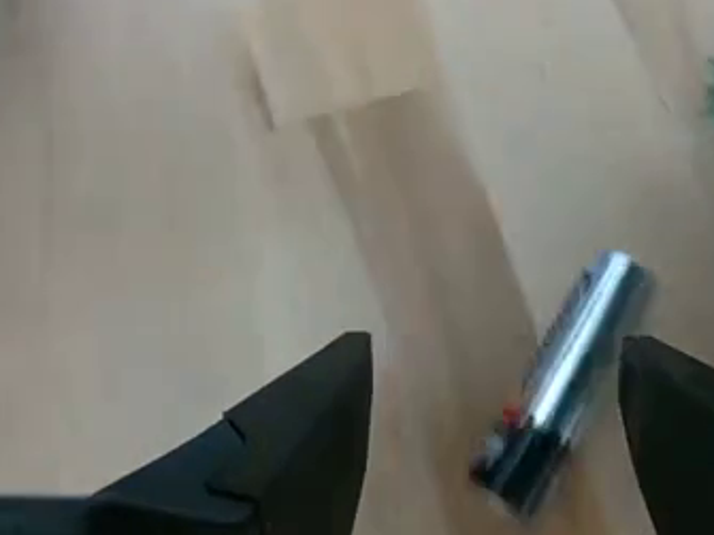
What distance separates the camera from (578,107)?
0.148m

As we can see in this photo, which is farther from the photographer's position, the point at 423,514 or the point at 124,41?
the point at 124,41

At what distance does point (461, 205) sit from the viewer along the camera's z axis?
0.468 feet

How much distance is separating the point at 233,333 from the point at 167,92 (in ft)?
0.184

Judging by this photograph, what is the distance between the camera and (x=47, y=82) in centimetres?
15.7

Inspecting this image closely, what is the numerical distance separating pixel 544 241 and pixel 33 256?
4.05 inches

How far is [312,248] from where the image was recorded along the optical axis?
0.142 metres

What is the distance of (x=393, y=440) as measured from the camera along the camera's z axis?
0.130 m

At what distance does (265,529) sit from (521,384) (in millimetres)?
82

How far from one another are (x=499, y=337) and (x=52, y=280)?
3.50 inches

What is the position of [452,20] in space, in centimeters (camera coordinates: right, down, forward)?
(2.2, -5.7, 15.6)

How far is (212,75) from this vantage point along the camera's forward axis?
155 mm

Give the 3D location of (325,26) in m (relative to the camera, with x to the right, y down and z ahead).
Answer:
(-0.007, -0.055, 0.157)

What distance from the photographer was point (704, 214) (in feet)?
0.455

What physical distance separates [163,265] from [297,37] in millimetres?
59

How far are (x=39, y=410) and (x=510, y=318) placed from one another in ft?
0.297

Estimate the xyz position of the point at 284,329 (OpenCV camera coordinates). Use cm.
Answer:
(-1.4, 1.2, 13.8)

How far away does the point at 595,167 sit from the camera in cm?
14.3

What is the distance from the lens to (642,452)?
0.092 meters

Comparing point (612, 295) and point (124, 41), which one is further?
point (124, 41)
